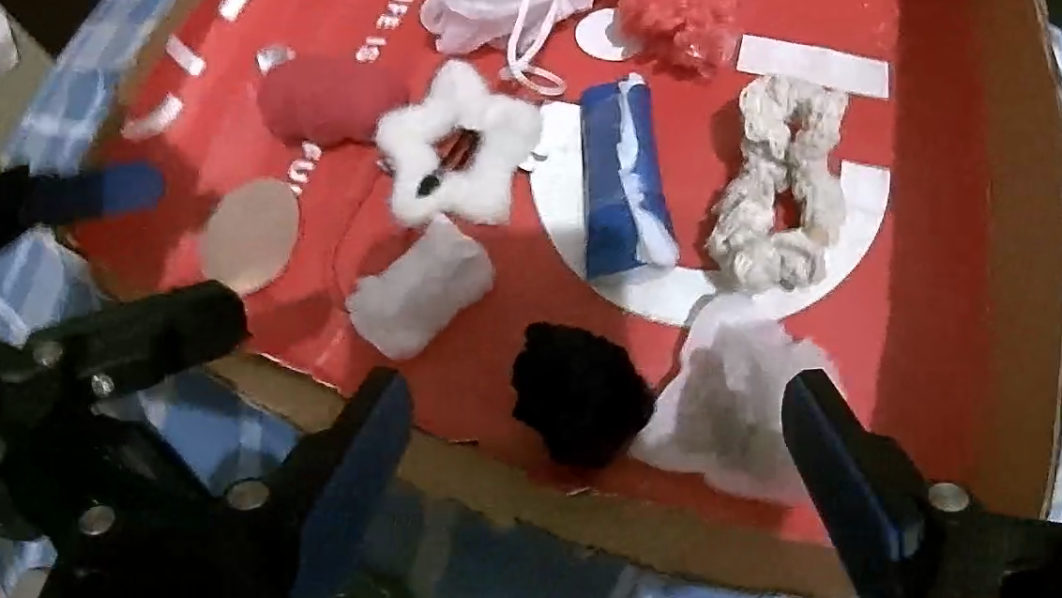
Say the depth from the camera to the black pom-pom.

Looks like 14.8 cm.

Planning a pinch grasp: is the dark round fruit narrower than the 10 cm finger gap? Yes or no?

I don't see the dark round fruit anywhere in the frame.

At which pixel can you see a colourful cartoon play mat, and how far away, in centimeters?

I'd need a view that shows the colourful cartoon play mat, and this one doesn't.

